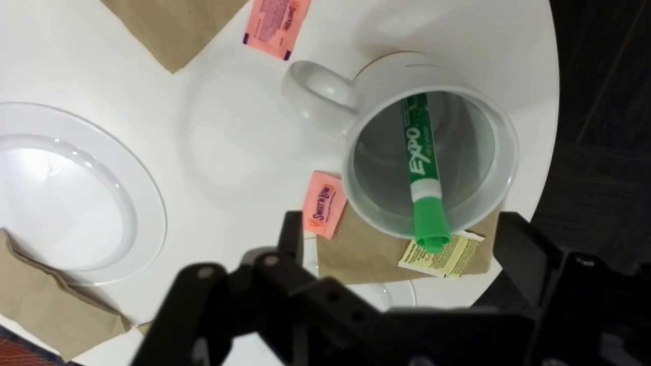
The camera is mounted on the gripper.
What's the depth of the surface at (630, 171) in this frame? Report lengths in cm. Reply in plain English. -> The surface at (630, 171) appears at a camera distance of 114.0 cm.
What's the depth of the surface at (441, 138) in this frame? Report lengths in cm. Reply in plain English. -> The surface at (441, 138) appears at a camera distance of 27.0 cm.
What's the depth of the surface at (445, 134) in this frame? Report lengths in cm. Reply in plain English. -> The surface at (445, 134) appears at a camera distance of 26.7 cm.
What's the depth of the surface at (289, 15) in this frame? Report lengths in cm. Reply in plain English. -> The surface at (289, 15) appears at a camera distance of 25.7 cm.
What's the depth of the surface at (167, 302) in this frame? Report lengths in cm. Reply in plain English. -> The surface at (167, 302) appears at a camera distance of 9.6 cm.
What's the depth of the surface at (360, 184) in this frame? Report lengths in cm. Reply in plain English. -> The surface at (360, 184) appears at a camera distance of 21.2 cm.
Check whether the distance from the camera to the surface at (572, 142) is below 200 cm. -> Yes
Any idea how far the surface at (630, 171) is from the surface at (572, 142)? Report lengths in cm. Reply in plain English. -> The distance from the surface at (630, 171) to the surface at (572, 142) is 22.4 cm.
